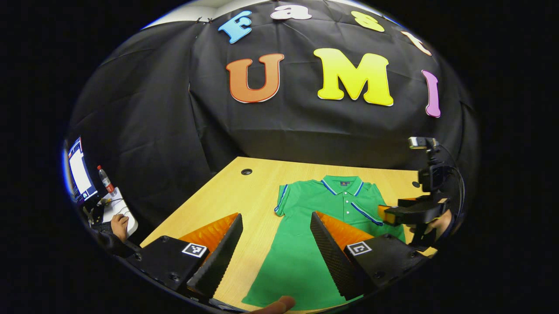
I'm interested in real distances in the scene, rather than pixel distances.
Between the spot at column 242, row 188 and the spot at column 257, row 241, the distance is 26.4 cm.
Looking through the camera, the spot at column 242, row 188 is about 52.4 cm away.
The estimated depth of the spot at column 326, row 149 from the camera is 60.6 cm.
